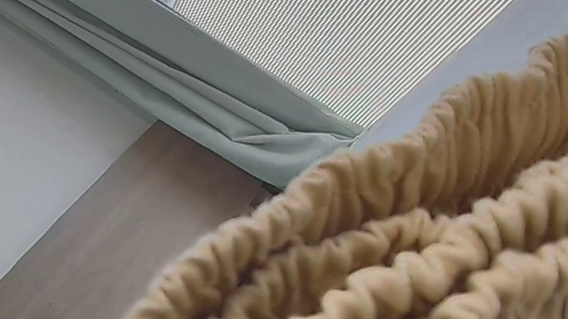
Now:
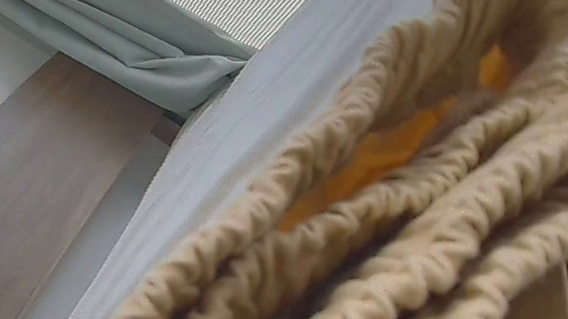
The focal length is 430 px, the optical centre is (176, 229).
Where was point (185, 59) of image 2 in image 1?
[291, 135]
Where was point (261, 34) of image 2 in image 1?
[369, 112]
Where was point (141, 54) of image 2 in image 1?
[246, 128]
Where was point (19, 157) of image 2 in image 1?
[123, 229]
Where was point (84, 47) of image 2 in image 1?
[188, 119]
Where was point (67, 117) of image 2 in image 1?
[169, 188]
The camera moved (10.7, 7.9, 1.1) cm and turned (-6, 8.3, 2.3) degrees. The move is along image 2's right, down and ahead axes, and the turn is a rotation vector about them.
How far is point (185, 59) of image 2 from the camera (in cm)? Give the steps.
Match in image 1: (291, 135)
Lens distortion: too large to triangulate
Estimated depth ≈ 109.1 cm
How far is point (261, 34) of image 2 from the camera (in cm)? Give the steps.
Match in image 1: (369, 112)
Lens distortion: too large to triangulate
Estimated depth ≈ 108.4 cm
